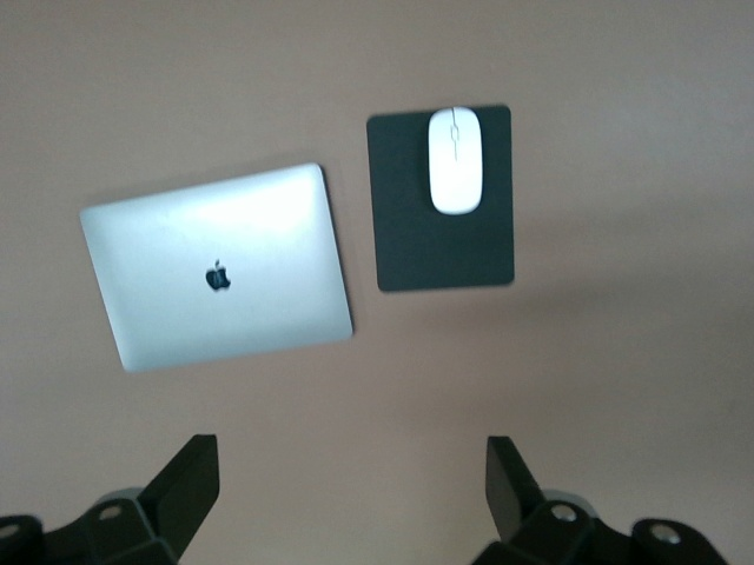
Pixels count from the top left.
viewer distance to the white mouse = 0.50 metres
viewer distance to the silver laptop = 0.56 metres
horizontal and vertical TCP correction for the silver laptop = Left: 0.19 metres; up: 0.05 metres
